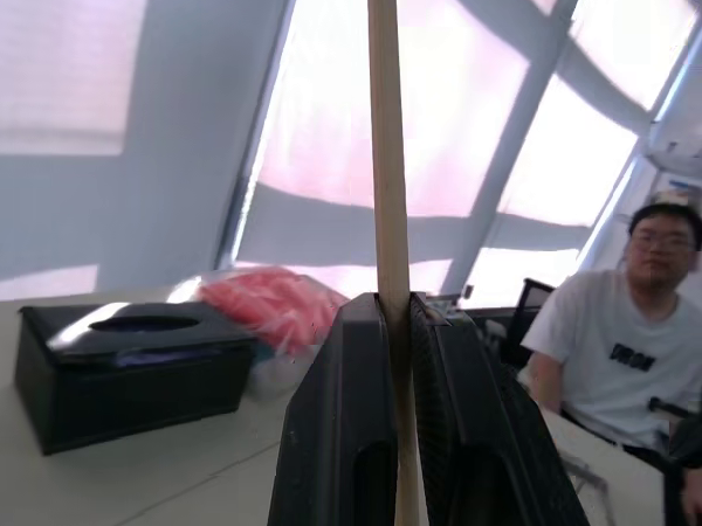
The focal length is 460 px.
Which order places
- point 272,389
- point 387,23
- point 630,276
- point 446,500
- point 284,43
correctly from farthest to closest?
point 630,276, point 284,43, point 272,389, point 387,23, point 446,500

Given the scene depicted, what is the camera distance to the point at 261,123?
1061mm

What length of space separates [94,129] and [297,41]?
0.476m

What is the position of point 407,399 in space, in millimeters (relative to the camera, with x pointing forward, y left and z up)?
(95, -12, -28)

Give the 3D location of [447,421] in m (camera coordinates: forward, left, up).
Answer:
(0.061, -0.013, -0.021)

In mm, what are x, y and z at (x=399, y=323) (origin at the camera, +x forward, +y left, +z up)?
(94, -10, -12)

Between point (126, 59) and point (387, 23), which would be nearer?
point (387, 23)

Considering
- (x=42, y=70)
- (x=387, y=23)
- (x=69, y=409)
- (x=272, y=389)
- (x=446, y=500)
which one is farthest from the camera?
(x=42, y=70)

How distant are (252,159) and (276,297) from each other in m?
0.560

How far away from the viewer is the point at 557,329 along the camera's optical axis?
131.0cm

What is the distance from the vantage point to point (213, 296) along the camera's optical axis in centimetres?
58.2

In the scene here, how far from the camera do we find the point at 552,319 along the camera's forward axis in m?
1.328

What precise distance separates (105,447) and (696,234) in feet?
4.647

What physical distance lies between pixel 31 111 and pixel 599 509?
1.028m

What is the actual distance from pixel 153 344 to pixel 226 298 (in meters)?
0.149

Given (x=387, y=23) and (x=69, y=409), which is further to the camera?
(x=69, y=409)

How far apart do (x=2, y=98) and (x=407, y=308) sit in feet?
2.950

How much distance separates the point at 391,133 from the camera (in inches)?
3.58

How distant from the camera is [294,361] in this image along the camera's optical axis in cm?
55.5

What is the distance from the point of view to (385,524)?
0.061 metres

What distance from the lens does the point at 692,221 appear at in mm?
1215

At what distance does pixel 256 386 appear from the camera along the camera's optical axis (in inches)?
20.92
